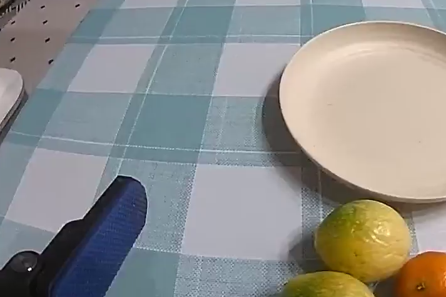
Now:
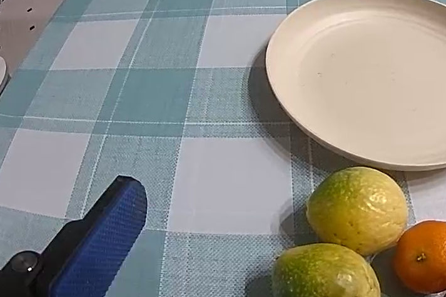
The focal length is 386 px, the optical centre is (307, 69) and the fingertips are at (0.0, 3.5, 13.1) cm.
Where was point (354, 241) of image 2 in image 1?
[358, 270]
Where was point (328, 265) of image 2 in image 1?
[332, 292]
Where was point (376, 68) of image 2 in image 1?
[385, 100]
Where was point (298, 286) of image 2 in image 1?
out of view
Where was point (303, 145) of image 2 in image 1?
[313, 176]
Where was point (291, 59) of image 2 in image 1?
[303, 90]
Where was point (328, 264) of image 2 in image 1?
[332, 291]
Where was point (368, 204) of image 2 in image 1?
[373, 237]
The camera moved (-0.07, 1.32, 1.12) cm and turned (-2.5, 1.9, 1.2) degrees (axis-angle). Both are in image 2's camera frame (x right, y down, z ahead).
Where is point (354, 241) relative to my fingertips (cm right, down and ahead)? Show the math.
In image 1: (358, 270)
Lens distortion: too large to triangulate
Depth by eye ~ 19.7 cm
Right of the camera ~ 2.6 cm
Down from the camera ~ 9.5 cm
From the fingertips = (right, down, depth) - fingertips = (2.6, 9.5, 19.7) - (0.0, 3.5, 13.1) = (2.6, 6.0, 6.6) cm
Between the fingers? no
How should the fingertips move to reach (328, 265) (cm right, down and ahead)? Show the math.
In image 1: (332, 292)
Lens distortion: too large to triangulate
Depth by eye ~ 17.2 cm
Right of the camera ~ 1.1 cm
Down from the camera ~ 9.7 cm
From the fingertips = (right, down, depth) - fingertips = (1.1, 9.7, 17.2) - (0.0, 3.5, 13.1) = (1.1, 6.2, 4.1) cm
Between the fingers? no
